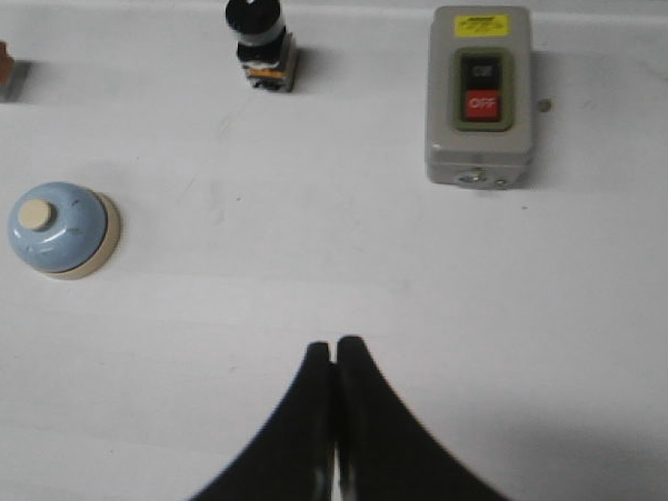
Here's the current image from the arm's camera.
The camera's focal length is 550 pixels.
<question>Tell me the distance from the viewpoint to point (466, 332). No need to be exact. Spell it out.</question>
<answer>Thirty-two centimetres</answer>
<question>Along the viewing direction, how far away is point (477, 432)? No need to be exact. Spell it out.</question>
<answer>Thirty-one centimetres</answer>
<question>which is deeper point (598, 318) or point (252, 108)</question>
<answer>Point (252, 108)</answer>
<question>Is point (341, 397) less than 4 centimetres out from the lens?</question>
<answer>Nope</answer>
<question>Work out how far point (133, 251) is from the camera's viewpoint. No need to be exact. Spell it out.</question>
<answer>Thirty-six centimetres</answer>
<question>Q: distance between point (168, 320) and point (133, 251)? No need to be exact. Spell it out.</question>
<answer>Five centimetres</answer>
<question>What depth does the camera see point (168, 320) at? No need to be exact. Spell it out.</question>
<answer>Thirty-four centimetres</answer>
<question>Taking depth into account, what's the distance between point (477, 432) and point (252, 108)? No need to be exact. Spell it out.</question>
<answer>Twenty-five centimetres</answer>
